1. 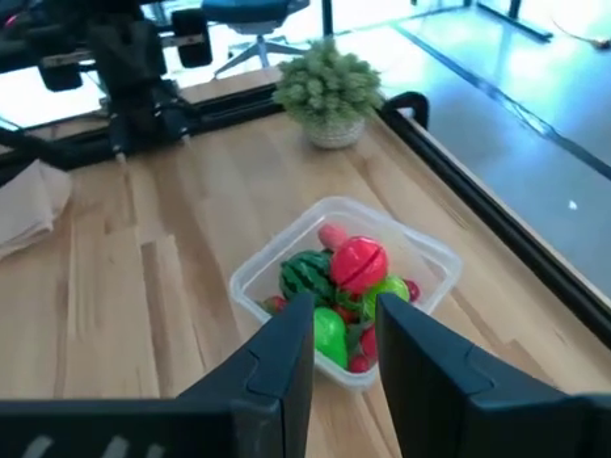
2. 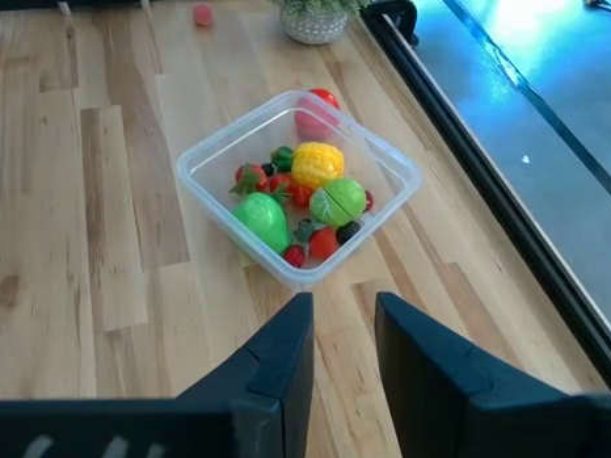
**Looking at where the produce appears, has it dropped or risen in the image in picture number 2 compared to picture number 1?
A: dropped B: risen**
B: risen

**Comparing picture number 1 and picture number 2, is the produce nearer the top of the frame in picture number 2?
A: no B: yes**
B: yes

